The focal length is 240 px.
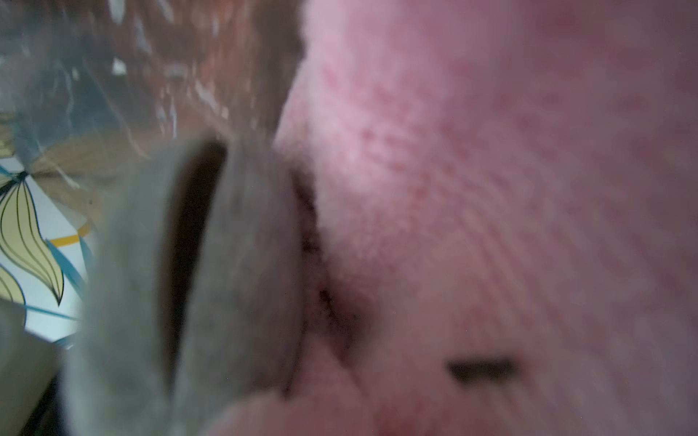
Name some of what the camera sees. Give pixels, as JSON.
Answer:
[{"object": "pink cloth", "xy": [491, 189]}]

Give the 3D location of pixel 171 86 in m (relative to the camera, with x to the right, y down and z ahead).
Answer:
(-0.067, -0.046, 0.095)

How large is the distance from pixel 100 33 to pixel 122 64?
0.013m

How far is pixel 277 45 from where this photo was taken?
0.211ft

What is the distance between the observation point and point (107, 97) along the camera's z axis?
126mm

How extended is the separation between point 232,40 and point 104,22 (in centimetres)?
7.2

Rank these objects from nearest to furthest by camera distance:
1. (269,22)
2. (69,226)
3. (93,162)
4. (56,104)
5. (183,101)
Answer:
1. (269,22)
2. (183,101)
3. (56,104)
4. (93,162)
5. (69,226)

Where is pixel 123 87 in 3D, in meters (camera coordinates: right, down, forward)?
(-0.102, -0.055, 0.113)

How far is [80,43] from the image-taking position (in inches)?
4.44

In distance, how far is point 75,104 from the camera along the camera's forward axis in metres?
0.152

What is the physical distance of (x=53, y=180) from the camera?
12.15 inches

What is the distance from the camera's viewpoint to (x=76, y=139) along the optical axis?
0.183 meters

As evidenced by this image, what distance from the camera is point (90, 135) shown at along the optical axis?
0.164 metres

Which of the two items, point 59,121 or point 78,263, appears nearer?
point 59,121

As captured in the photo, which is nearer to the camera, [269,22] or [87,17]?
[269,22]

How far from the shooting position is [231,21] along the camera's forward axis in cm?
6.7

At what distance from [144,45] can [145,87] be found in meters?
0.018

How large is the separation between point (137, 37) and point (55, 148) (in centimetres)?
23.7
